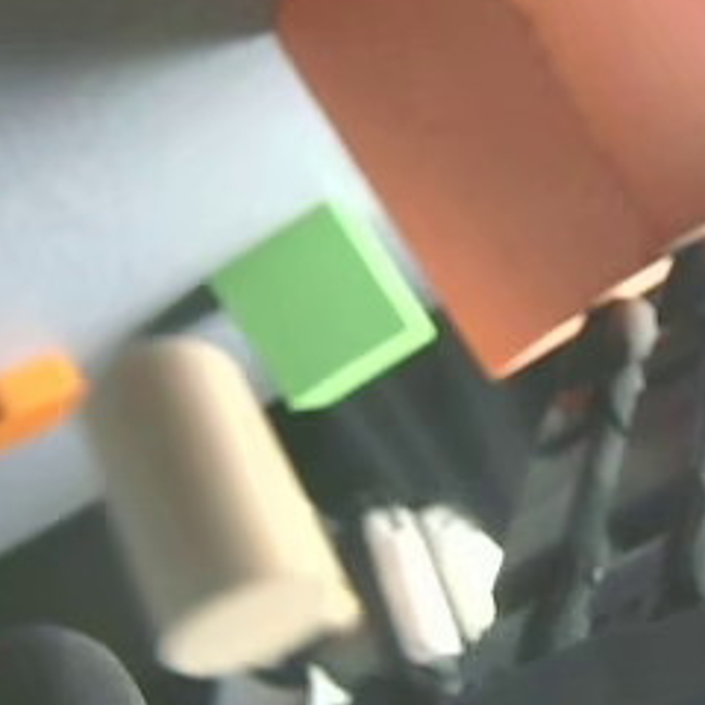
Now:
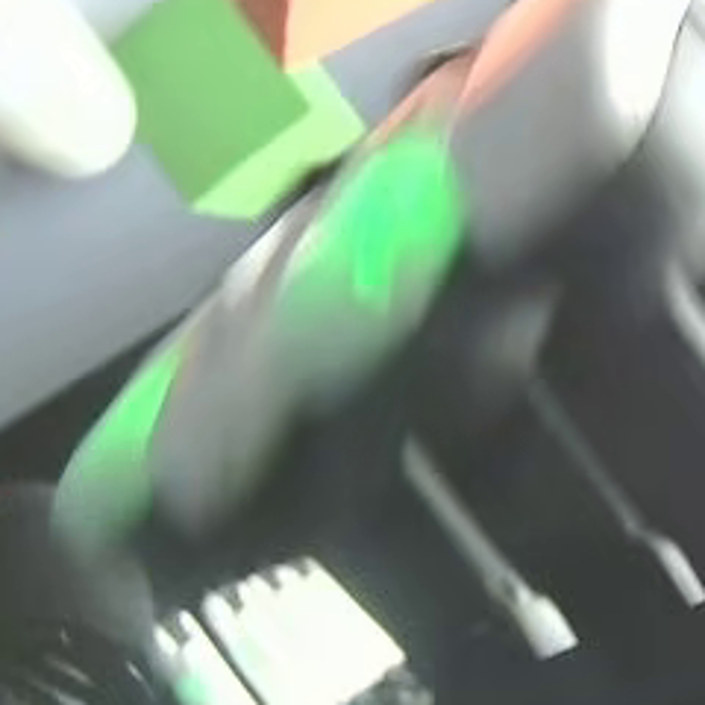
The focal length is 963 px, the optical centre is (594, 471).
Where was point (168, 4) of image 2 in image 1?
[280, 239]
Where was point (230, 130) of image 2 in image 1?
[333, 342]
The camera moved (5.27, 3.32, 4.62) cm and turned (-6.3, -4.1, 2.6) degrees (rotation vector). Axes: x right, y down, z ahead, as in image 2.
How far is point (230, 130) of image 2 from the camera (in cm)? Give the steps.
In image 1: (333, 342)
Lens distortion: small
With the camera's turn undone = (333, 342) rotated by (6.3, 4.1, -2.6) degrees = (393, 246)
Parallax in x = 393 - 230 = 163 px
Pixels from centre = 393 - 594 = -201 px
Depth = (focal length × move right - pixels from centre × move ahead) / parallax = (963 × 5.27 - (-201) × 4.62) / 163 = (5075.01 - (-928.62)) / 163 = 6003.63 / 163 = 36.8 cm
